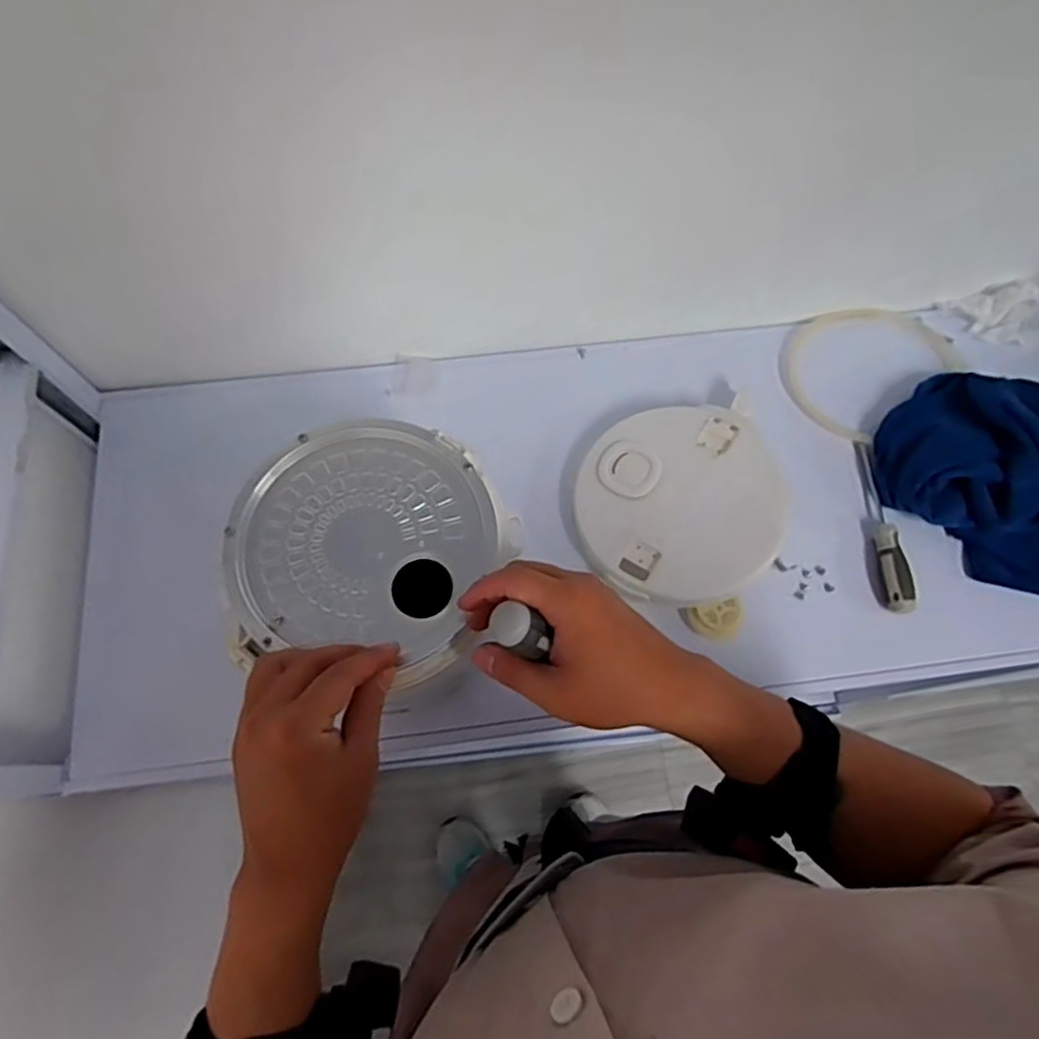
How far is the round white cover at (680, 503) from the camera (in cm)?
66.8
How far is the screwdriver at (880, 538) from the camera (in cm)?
67.8
